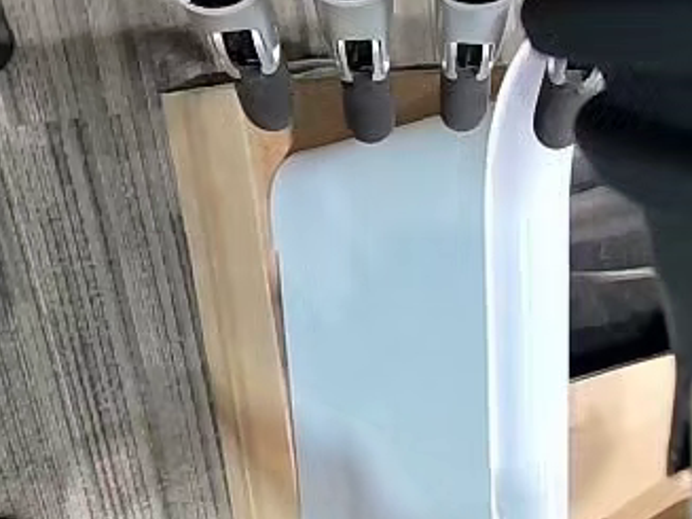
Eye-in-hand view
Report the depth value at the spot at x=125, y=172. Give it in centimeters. 60.8 centimeters.
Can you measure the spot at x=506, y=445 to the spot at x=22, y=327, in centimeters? 49.0 centimeters.
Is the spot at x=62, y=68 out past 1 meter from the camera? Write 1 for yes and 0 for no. 0
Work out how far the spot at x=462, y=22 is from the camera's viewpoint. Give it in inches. 5.7 inches.
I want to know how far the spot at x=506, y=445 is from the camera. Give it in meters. 0.232 meters.
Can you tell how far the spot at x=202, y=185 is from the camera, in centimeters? 57.2 centimeters.
